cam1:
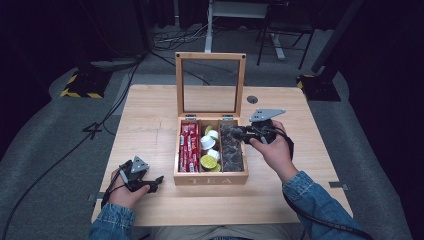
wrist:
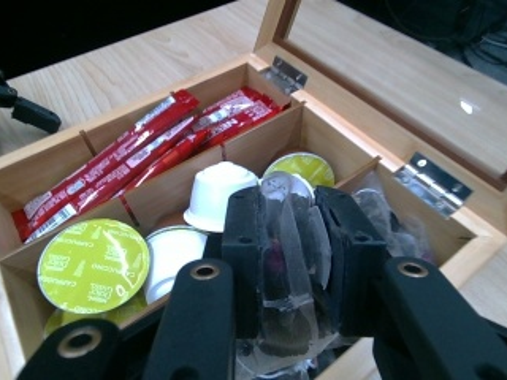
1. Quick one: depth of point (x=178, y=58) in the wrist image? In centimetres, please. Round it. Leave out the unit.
42
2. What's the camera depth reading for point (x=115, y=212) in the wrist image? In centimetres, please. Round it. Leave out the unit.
20
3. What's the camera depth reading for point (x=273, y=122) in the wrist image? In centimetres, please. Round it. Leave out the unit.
24
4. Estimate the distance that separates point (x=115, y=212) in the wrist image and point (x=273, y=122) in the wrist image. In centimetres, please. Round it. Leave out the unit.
12
